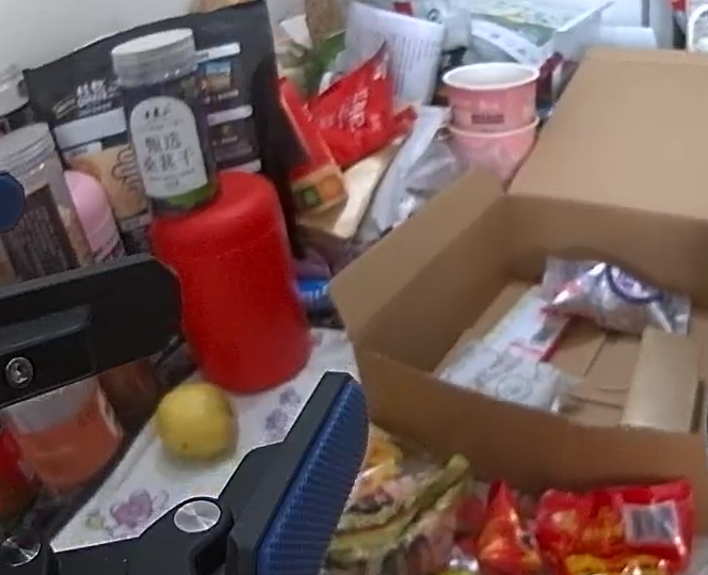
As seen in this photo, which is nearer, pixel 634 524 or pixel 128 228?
pixel 634 524

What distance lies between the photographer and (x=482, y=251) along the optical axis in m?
0.531

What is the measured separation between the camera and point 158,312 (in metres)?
0.120

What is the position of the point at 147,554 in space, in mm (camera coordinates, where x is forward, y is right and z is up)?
(81, -30, -36)

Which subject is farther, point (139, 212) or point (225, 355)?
point (139, 212)

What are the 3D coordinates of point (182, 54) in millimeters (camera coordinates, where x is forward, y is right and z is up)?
(399, -117, 143)

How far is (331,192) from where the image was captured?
0.579 metres

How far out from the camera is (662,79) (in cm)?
57.6

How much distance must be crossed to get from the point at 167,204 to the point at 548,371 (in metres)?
0.280

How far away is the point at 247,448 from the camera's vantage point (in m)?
0.466

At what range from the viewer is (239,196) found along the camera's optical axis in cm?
46.4

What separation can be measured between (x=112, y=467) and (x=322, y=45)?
1.824 ft

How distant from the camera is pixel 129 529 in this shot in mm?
415

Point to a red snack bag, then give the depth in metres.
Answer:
(616, 563), 0.299 metres

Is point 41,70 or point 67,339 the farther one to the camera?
point 41,70

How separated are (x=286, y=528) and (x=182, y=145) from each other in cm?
37.1

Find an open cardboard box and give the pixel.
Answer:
[510,441]

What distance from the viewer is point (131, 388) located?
495mm

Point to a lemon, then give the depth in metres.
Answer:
[195, 419], 0.442 metres

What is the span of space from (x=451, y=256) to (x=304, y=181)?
162mm
